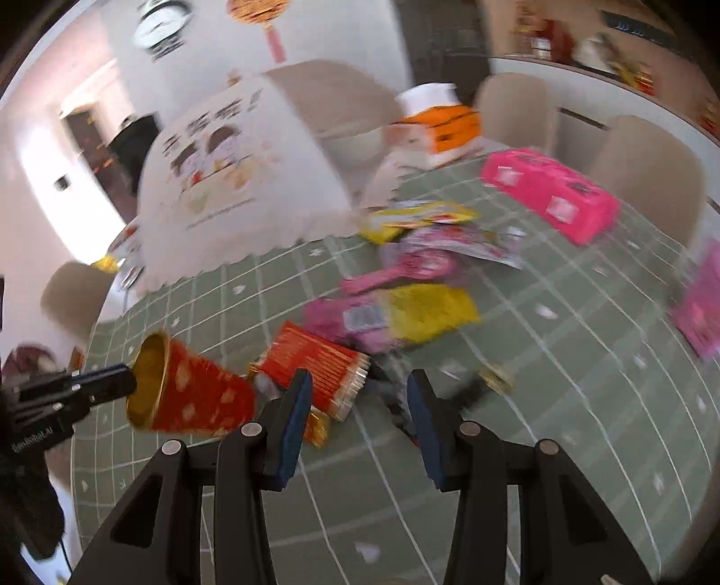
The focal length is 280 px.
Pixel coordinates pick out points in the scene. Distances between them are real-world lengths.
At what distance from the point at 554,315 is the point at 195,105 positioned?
0.577 m

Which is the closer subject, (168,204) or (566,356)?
(566,356)

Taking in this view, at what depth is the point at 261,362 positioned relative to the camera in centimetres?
21.0

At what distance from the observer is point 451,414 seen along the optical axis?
0.287ft

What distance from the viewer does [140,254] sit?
48.7cm

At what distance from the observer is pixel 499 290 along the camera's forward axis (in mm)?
218

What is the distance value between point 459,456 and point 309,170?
335 millimetres

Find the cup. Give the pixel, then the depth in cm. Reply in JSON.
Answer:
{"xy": [189, 392], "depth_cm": 14.0}

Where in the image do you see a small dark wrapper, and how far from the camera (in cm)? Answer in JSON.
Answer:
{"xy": [396, 401], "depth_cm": 17.4}

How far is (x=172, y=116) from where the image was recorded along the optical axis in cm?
114.3

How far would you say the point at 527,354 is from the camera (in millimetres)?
176

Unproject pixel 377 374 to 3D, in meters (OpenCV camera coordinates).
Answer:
(0.014, 0.048, 0.189)

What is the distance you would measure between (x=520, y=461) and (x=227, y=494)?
0.270 ft

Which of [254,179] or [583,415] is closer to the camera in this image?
[583,415]

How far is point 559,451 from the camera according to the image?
0.201 ft

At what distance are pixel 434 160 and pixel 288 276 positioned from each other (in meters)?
0.277

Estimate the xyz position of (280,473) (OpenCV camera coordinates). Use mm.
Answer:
(-20, 44, 61)

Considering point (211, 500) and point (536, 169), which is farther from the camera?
point (536, 169)

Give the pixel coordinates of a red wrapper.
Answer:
(315, 374)

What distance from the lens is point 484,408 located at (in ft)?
0.532
